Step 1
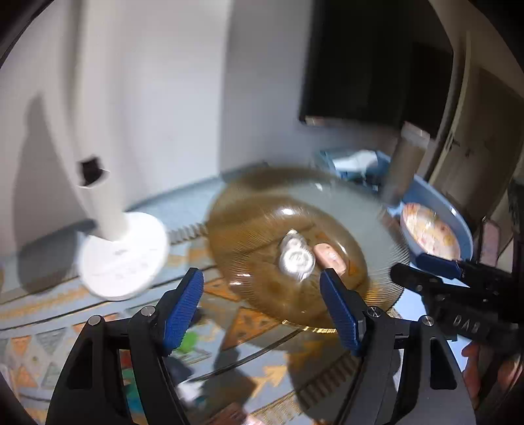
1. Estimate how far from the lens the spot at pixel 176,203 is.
34cm.
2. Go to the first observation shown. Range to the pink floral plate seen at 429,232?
35cm.
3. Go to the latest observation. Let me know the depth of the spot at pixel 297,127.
40cm.
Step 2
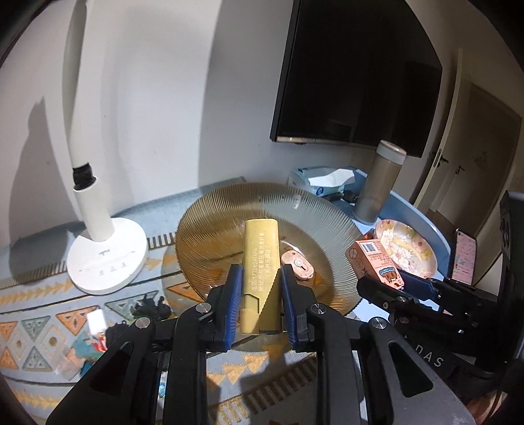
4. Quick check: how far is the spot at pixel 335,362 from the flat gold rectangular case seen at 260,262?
8cm.
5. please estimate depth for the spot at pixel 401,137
52cm.
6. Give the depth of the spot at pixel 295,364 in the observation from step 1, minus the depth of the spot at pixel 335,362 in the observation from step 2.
13cm.
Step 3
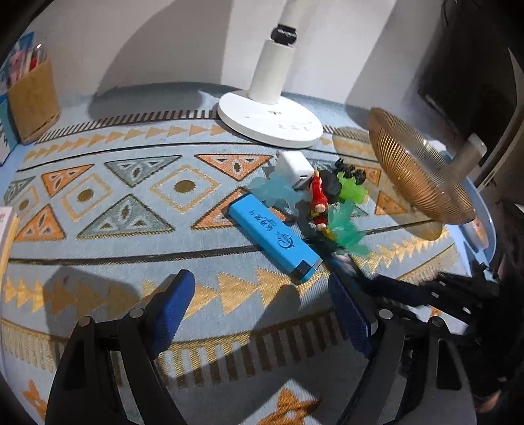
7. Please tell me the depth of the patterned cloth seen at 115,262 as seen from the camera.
11cm.
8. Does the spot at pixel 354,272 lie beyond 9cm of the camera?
Yes.
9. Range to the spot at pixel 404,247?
20cm.
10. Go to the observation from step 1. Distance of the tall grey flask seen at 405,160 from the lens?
33cm.
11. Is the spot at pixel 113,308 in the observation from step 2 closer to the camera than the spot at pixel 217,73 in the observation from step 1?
Yes.
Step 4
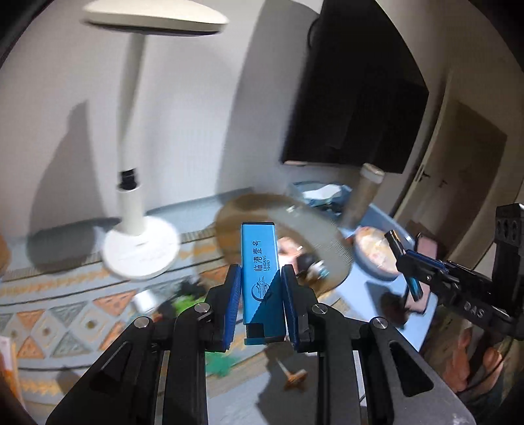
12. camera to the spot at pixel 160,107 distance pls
30cm.
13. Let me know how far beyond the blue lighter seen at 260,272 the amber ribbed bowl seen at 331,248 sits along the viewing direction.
30cm.
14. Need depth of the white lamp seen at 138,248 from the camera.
31cm.
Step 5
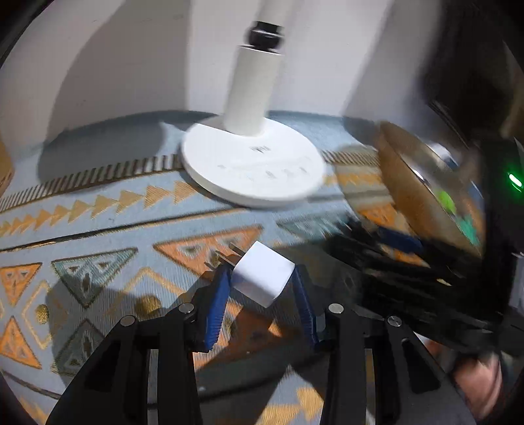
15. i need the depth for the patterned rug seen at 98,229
12cm.
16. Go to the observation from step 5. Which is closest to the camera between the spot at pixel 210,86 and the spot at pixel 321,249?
The spot at pixel 321,249.
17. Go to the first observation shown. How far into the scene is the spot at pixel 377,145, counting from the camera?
59cm.
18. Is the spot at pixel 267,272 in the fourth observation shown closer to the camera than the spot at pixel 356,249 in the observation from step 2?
Yes.
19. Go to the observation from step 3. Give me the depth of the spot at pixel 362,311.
7cm.
